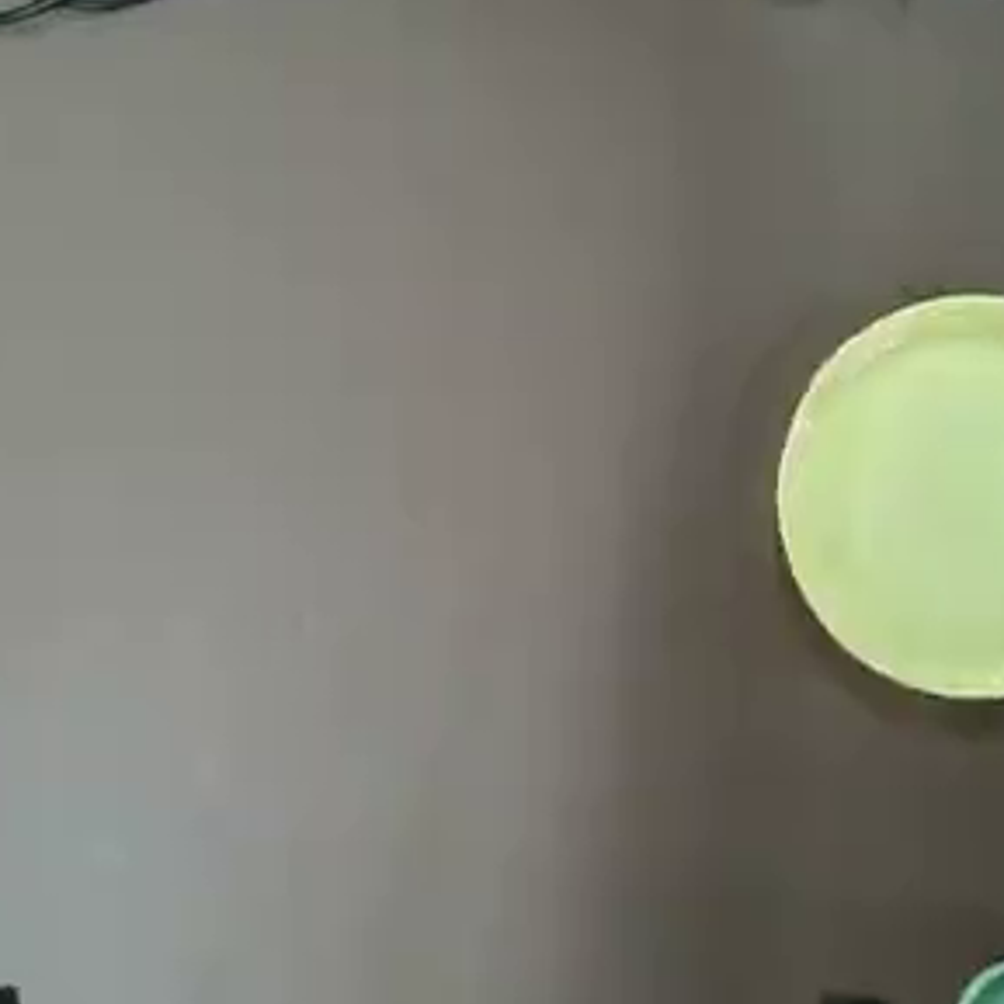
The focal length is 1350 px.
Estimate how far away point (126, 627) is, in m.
0.62
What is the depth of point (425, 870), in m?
0.62
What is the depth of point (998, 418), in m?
0.63
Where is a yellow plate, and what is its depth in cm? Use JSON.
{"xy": [974, 470], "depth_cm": 63.2}
